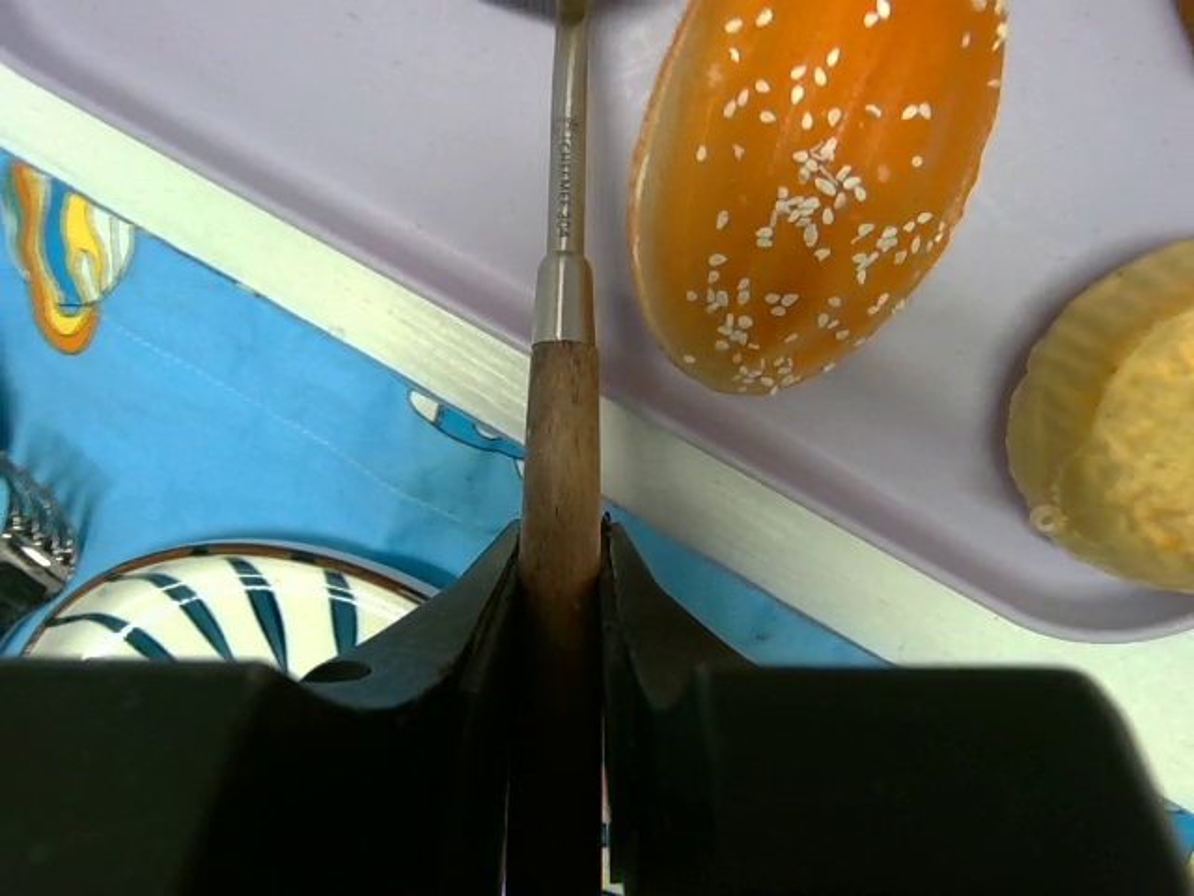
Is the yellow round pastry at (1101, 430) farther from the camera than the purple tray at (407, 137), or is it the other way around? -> the purple tray
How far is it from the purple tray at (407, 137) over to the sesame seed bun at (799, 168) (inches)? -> 3.6 in
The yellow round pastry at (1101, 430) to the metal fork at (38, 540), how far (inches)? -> 10.1 in
